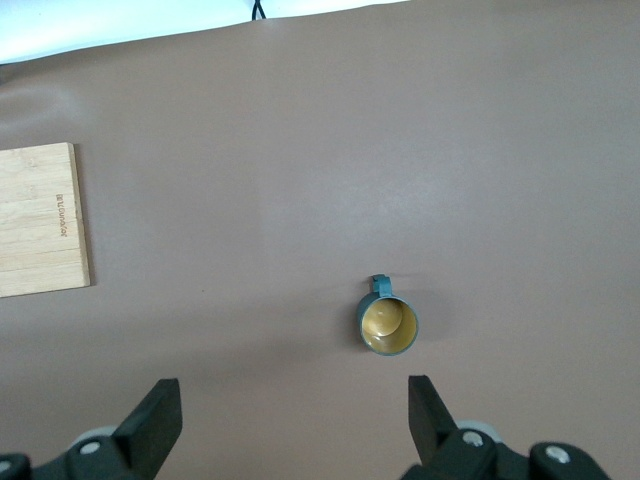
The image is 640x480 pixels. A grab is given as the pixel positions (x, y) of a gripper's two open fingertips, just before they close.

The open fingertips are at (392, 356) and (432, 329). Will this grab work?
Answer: No

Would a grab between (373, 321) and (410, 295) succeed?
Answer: Yes

